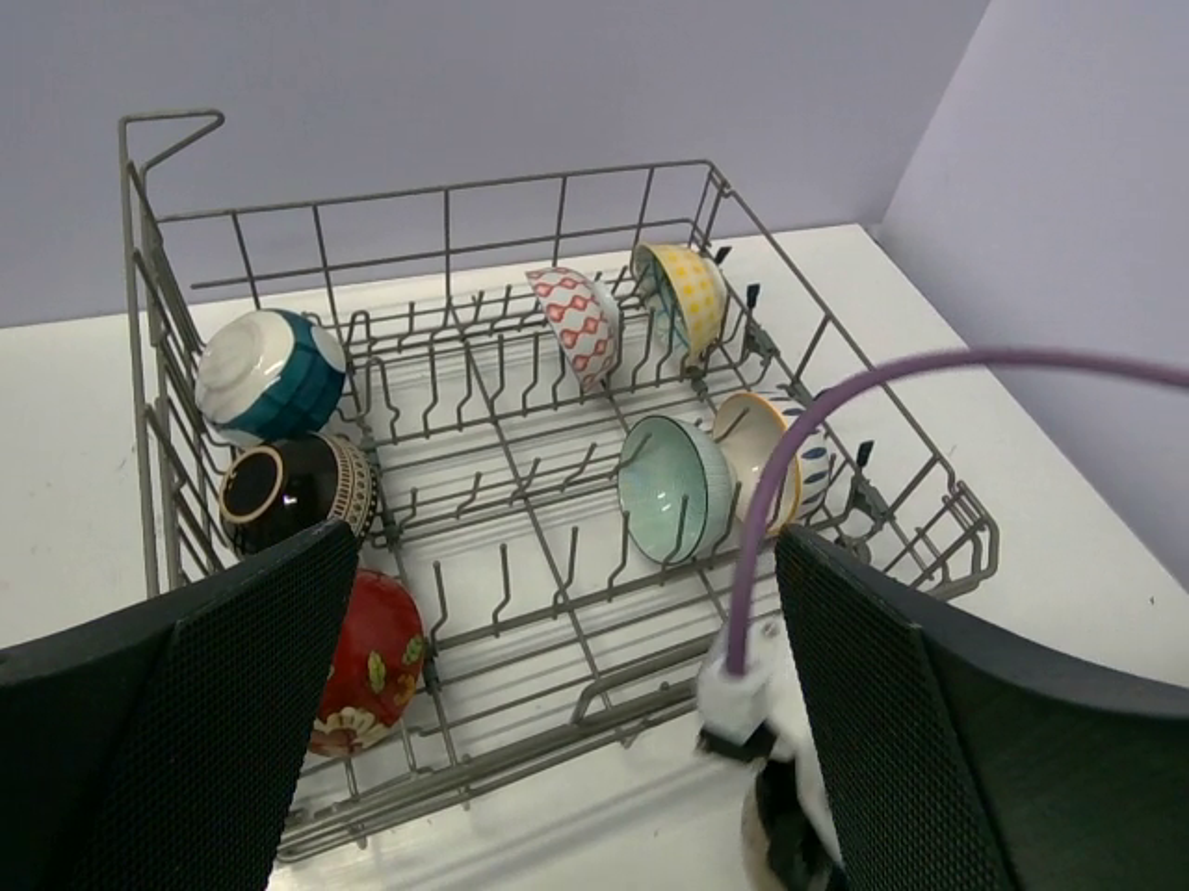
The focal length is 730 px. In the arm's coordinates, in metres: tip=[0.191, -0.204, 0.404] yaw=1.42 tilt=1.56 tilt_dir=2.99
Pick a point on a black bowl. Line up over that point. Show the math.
Black bowl: at (283, 487)
Where the gripper would land: (488, 865)
Error right in the image ~ -0.155 m
Error up in the image ~ 0.192 m
Image right, in the arm's axes = (cos(yaw), sin(yaw)) = (cos(1.42), sin(1.42)) = (0.150, 0.989)
Image up, in the arm's axes = (-sin(yaw), cos(yaw)) = (-0.989, 0.150)
Move = error right * image right + error up * image up = -0.155 * (0.150, 0.989) + 0.192 * (-0.989, 0.150) = (-0.213, -0.124) m
New position = tip + move = (0.191, -0.204) + (-0.213, -0.124) = (-0.022, -0.328) m
Distance to move = sqrt((-0.213)**2 + (-0.124)**2) = 0.246 m
Lined up already (within 0.02 m)? 0.246 >= 0.02, so no
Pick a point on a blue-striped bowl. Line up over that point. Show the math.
Blue-striped bowl: at (270, 370)
Where the gripper would land: (488, 865)
Error right in the image ~ -0.188 m
Error up in the image ~ 0.288 m
Image right, in the arm's axes = (cos(yaw), sin(yaw)) = (cos(1.42), sin(1.42)) = (0.150, 0.989)
Image up, in the arm's axes = (-sin(yaw), cos(yaw)) = (-0.989, 0.150)
Move = error right * image right + error up * image up = -0.188 * (0.150, 0.989) + 0.288 * (-0.989, 0.150) = (-0.313, -0.143) m
New position = tip + move = (0.191, -0.204) + (-0.313, -0.143) = (-0.122, -0.347) m
Distance to move = sqrt((-0.313)**2 + (-0.143)**2) = 0.344 m
Lined up already (within 0.02 m)? 0.344 >= 0.02, so no
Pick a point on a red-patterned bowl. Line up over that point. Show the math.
Red-patterned bowl: at (381, 641)
Where the gripper would land: (488, 865)
Error right in the image ~ -0.075 m
Error up in the image ~ 0.096 m
Image right, in the arm's axes = (cos(yaw), sin(yaw)) = (cos(1.42), sin(1.42)) = (0.150, 0.989)
Image up, in the arm's axes = (-sin(yaw), cos(yaw)) = (-0.989, 0.150)
Move = error right * image right + error up * image up = -0.075 * (0.150, 0.989) + 0.096 * (-0.989, 0.150) = (-0.106, -0.060) m
New position = tip + move = (0.191, -0.204) + (-0.106, -0.060) = (0.085, -0.264) m
Distance to move = sqrt((-0.106)**2 + (-0.060)**2) = 0.122 m
Lined up already (within 0.02 m)? 0.122 >= 0.02, so no
